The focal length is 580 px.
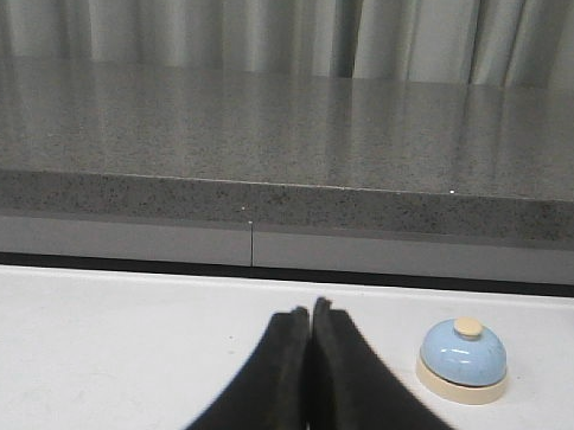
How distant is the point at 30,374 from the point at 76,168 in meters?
0.188

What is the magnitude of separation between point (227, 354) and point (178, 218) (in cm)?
14.3

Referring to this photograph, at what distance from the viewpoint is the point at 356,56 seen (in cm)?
107.2

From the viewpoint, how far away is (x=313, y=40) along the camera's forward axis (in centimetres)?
108.8

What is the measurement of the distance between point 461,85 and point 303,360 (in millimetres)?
1029

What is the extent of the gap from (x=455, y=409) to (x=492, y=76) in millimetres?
823

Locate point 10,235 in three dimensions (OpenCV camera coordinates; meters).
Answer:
(-0.254, 0.018, 0.547)

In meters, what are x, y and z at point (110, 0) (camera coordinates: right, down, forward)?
(-0.315, -0.385, 1.063)

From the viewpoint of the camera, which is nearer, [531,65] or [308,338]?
[308,338]

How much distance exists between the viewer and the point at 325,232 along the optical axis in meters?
0.529

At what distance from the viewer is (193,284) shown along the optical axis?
0.530 metres

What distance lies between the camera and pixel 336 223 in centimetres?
51.2

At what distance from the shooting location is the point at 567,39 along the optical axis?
1.068 m

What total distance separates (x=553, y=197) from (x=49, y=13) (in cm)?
97.0

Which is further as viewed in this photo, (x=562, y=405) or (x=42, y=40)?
(x=42, y=40)

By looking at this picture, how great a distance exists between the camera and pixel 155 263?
21.86 inches

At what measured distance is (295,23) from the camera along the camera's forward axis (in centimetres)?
109.7

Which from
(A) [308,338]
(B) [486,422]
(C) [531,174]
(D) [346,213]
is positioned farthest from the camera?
(C) [531,174]

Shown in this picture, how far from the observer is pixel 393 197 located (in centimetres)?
49.9

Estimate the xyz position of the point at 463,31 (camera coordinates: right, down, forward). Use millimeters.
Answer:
(314, -328, 1031)

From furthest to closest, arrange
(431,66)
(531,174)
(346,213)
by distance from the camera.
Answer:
1. (431,66)
2. (531,174)
3. (346,213)

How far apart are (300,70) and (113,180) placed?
0.682 metres

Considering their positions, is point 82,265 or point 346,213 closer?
point 346,213
